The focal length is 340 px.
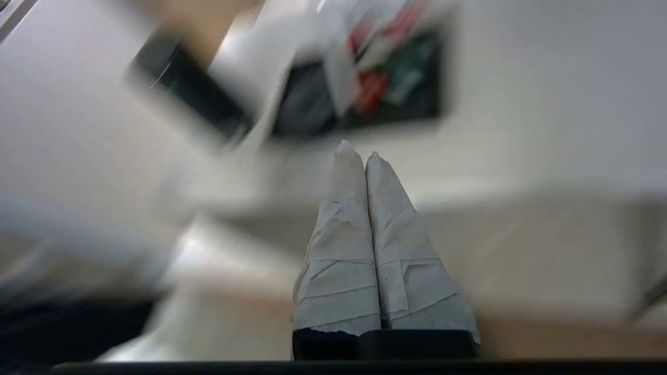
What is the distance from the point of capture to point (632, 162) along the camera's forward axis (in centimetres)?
36.7

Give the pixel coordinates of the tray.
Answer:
(432,97)

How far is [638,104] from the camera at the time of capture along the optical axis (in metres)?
0.392

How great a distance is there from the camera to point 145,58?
1.891 ft

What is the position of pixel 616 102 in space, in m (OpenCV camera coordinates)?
(0.343, -0.107, 0.405)

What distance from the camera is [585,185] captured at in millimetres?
377

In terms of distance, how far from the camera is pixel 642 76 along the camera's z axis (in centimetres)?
40.5

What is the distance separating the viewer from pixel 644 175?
1.169ft

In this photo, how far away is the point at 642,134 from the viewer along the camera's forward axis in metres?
0.376

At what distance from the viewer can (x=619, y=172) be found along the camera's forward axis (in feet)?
1.208
